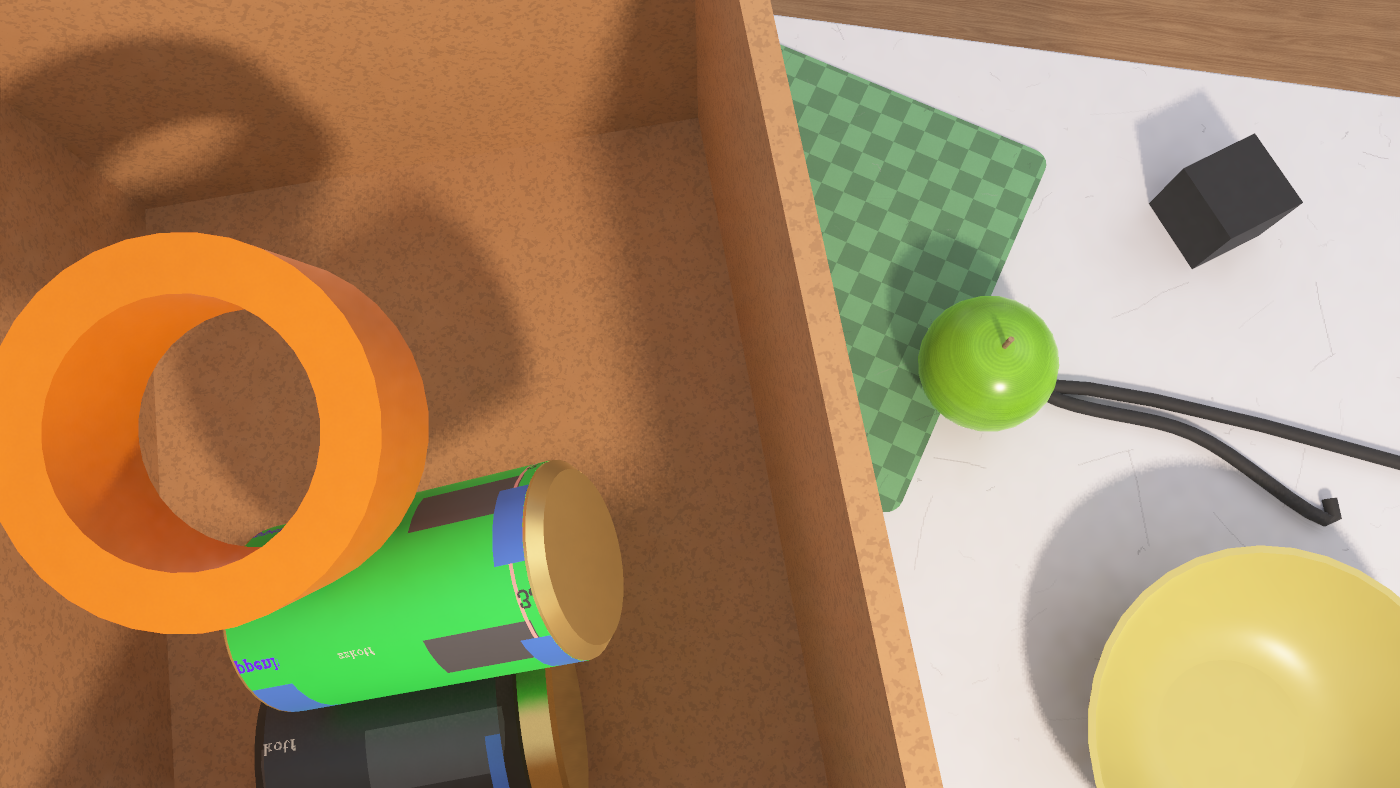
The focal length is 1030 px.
I need to know: is the can near (449, 596) nearer the camera than the block near (1224, 201) is? Reply YES or NO.
YES

I need to know: is the spot at pixel (449, 461) nearer the camera than the spot at pixel (129, 33) is? Reply YES or NO.
NO

I need to know: is the spot at pixel (646, 437) nearer the camera than the spot at pixel (0, 334) is? Reply YES or NO.
NO

Where along the depth axis is the spot at pixel (1187, 712), counting from the camera?
0.456 metres

For this image, determine the depth of the spot at pixel (616, 259).
0.508 metres

At what distance from the camera does the spot at pixel (516, 430) appear?
0.488 metres

Distance from the spot at pixel (449, 461) to the block near (1224, 201)?
0.381 metres

Estimate, in the real 3D scene, the distance from the spot at pixel (616, 259) to the can near (449, 596).
0.235 metres

